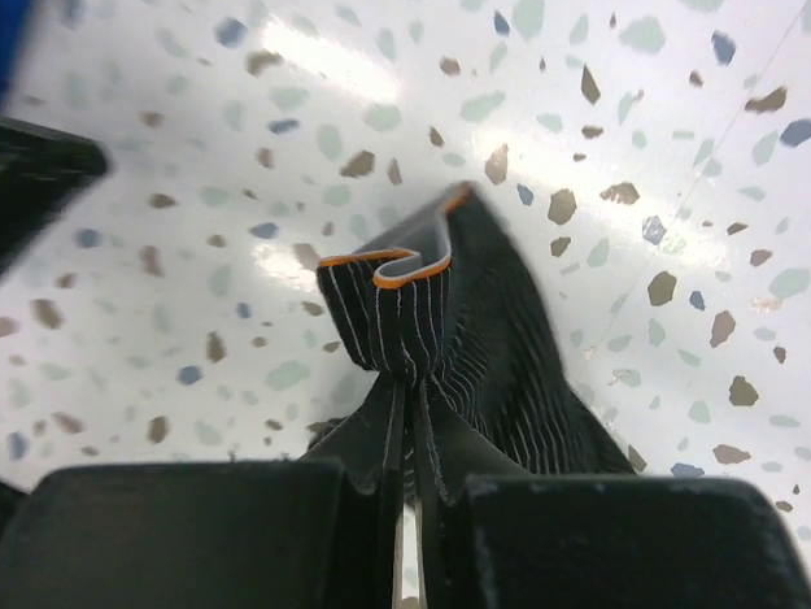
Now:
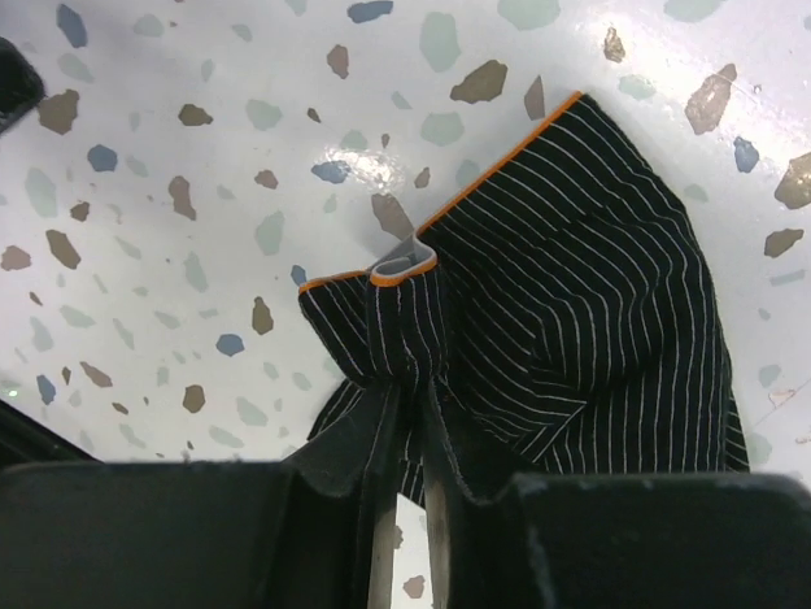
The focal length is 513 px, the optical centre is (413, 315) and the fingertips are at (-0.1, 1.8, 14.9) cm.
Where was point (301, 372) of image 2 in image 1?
[250, 390]
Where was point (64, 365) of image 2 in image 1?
[40, 418]
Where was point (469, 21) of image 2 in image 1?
[347, 128]
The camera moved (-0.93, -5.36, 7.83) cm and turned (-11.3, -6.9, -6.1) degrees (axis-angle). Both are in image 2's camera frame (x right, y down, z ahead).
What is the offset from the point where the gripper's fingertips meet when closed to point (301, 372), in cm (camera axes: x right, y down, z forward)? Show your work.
Match in image 1: (250, 390)
Lens distortion: small
With the camera's turn undone = (250, 390) rotated by (11.3, 6.9, 6.1) degrees = (315, 274)
Parallax in y = 274 - 372 = -98 px
Pixels from centre = 274 - 315 = -41 px
Depth = (focal length · move down - pixels from centre · move ahead) / parallax = (513 · (-5.36) - (-41) · 7.83) / (-98) = (-2749.68 - (-321.03)) / (-98) = -2428.65 / (-98) = 24.8 cm
Right of the camera = (x - centre x) · depth / focal length = (301 - 413) · 24.8 / 513 = -5.4 cm
Down from the camera = (y - centre y) · depth / focal length = (372 - 315) · 24.8 / 513 = 2.8 cm
From the fingertips = (right, down, depth) - fingertips = (-5.4, 2.8, 24.8) - (-0.1, 1.8, 14.9) = (-5.3, 1.0, 9.9) cm
Between the fingers? no
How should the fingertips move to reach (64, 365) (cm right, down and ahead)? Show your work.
Match in image 1: (40, 418)
Lens distortion: small
With the camera's turn undone = (40, 418) rotated by (11.3, 6.9, 6.1) degrees = (128, 278)
Parallax in y = 278 - 365 = -87 px
Pixels from centre = 278 - 315 = -37 px
Depth = (focal length · move down - pixels from centre · move ahead) / parallax = (513 · (-5.36) - (-37) · 7.83) / (-87) = (-2749.68 - (-289.71)) / (-87) = -2459.97 / (-87) = 28.3 cm
Right of the camera ≈ -19.6 cm
Down from the camera ≈ 2.8 cm
From the fingertips = (right, down, depth) - fingertips = (-19.6, 2.8, 28.3) - (-0.1, 1.8, 14.9) = (-19.5, 1.0, 13.4) cm
Between the fingers? no
